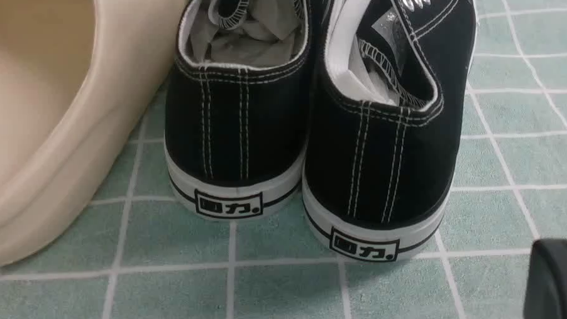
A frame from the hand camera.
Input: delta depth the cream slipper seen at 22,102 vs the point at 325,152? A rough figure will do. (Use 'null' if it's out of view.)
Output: approx. 83mm
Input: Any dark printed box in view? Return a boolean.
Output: false
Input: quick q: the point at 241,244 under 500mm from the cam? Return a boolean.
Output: true
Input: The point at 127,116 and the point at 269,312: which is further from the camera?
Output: the point at 127,116
